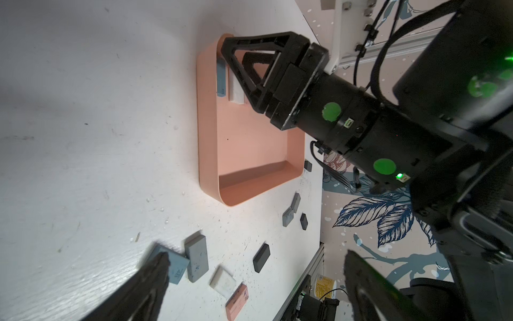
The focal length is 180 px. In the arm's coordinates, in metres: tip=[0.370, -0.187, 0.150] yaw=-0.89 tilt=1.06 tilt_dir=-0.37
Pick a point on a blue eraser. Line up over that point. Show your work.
Blue eraser: pixel (179, 262)
Where the gripper would land: (136, 213)
Gap right in the picture ~ 0.038 m
Gap up in the picture ~ -0.059 m
Picture right, in the arm's axes = (cos(yaw), sin(yaw)) = (cos(-0.89), sin(-0.89)) = (0.629, -0.777)
Picture up, in the arm's axes = (-sin(yaw), cos(yaw)) = (0.777, 0.629)
Move = gap right * picture right + gap up * picture up = 0.038 * (0.629, -0.777) + (-0.059) * (0.777, 0.629) = (-0.022, -0.067) m
Goal = tip + move = (0.370, -0.187) + (-0.022, -0.067) = (0.348, -0.254) m
Length of the move = sqrt((-0.022)**2 + (-0.067)**2) = 0.071 m
Already lined up (within 0.02 m)? 0.071 >= 0.02, so no
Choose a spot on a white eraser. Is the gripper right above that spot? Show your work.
White eraser: pixel (223, 283)
Where the gripper would land: (136, 213)
Gap right in the picture ~ 0.108 m
Gap up in the picture ~ -0.122 m
Picture right, in the arm's axes = (cos(yaw), sin(yaw)) = (cos(-0.89), sin(-0.89)) = (0.629, -0.777)
Picture up, in the arm's axes = (-sin(yaw), cos(yaw)) = (0.777, 0.629)
Move = gap right * picture right + gap up * picture up = 0.108 * (0.629, -0.777) + (-0.122) * (0.777, 0.629) = (-0.027, -0.161) m
Goal = tip + move = (0.370, -0.187) + (-0.027, -0.161) = (0.343, -0.348) m
Length of the move = sqrt((-0.027)**2 + (-0.161)**2) = 0.163 m
Lined up (within 0.02 m)? 0.163 >= 0.02, so no
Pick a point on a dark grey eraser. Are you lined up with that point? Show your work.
Dark grey eraser: pixel (262, 255)
Where the gripper would land: (136, 213)
Gap right in the picture ~ 0.214 m
Gap up in the picture ~ -0.132 m
Picture right, in the arm's axes = (cos(yaw), sin(yaw)) = (cos(-0.89), sin(-0.89)) = (0.629, -0.777)
Picture up, in the arm's axes = (-sin(yaw), cos(yaw)) = (0.777, 0.629)
Move = gap right * picture right + gap up * picture up = 0.214 * (0.629, -0.777) + (-0.132) * (0.777, 0.629) = (0.032, -0.249) m
Goal = tip + move = (0.370, -0.187) + (0.032, -0.249) = (0.402, -0.436) m
Length of the move = sqrt(0.032**2 + (-0.249)**2) = 0.251 m
Lined up (within 0.02 m)? 0.251 >= 0.02, so no
